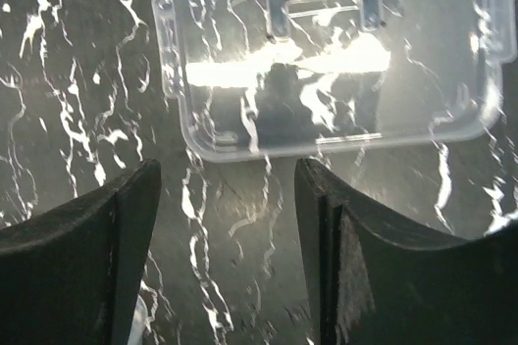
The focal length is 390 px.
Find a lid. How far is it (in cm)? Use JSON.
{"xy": [341, 22], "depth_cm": 28.2}
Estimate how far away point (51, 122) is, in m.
0.310
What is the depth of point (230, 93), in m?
0.296
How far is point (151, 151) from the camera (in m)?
0.306
